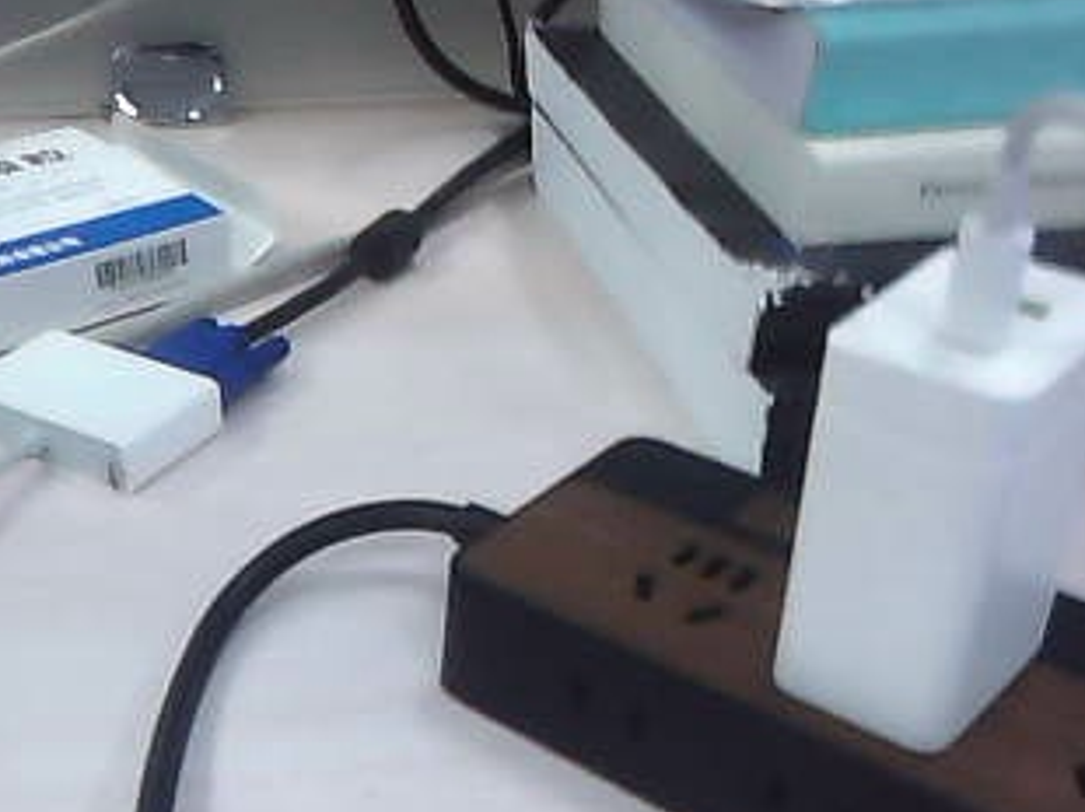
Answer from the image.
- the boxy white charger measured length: 83 mm
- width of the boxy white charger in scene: 48 mm
